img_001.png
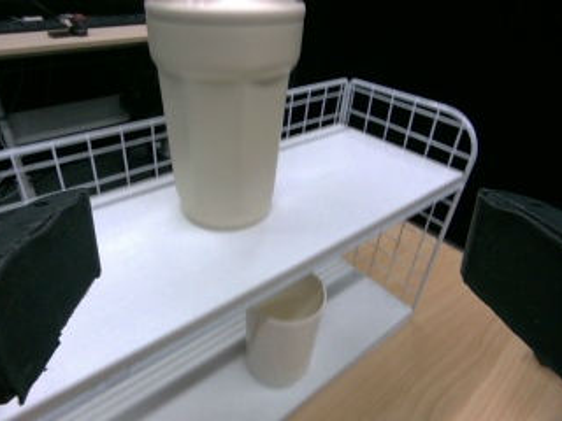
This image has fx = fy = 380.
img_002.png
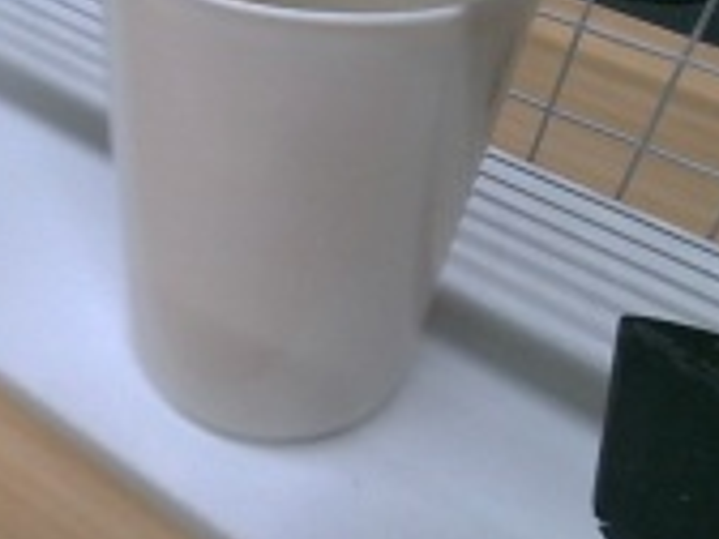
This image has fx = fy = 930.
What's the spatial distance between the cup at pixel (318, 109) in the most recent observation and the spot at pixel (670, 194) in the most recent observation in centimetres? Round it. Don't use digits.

twenty centimetres

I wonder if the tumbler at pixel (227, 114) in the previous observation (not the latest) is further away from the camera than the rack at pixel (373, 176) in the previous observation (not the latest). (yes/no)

no

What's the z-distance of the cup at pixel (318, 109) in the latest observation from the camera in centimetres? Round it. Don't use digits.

fourteen centimetres

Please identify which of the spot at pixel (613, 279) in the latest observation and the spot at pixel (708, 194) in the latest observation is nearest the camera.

the spot at pixel (613, 279) in the latest observation

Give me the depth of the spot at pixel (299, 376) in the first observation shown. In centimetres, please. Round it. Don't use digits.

thirty-seven centimetres

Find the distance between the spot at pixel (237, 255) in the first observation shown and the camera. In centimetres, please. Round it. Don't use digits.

twenty-five centimetres

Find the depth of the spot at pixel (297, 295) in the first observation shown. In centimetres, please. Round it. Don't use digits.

thirty-six centimetres

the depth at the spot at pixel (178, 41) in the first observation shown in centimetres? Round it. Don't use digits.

twenty centimetres

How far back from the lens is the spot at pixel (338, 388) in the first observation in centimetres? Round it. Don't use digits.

thirty-nine centimetres

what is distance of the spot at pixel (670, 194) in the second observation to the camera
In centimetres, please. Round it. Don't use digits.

thirty-one centimetres

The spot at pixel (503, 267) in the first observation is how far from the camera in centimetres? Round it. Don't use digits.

eight centimetres

